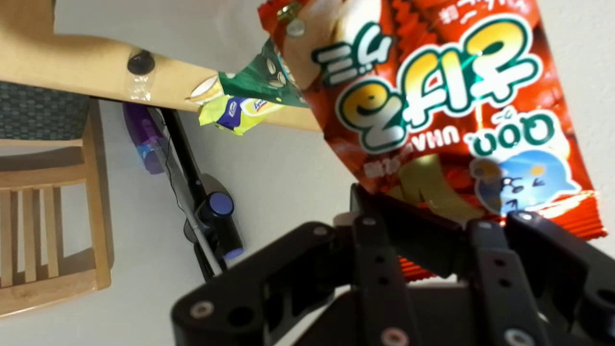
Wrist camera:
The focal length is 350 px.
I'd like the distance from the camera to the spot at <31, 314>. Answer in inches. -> ~36.4 in
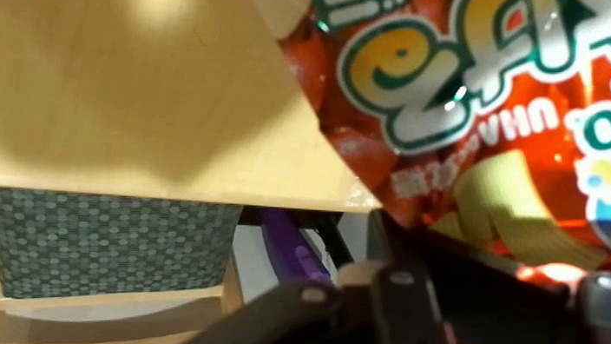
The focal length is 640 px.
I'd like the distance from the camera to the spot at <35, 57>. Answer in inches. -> ~19.0 in
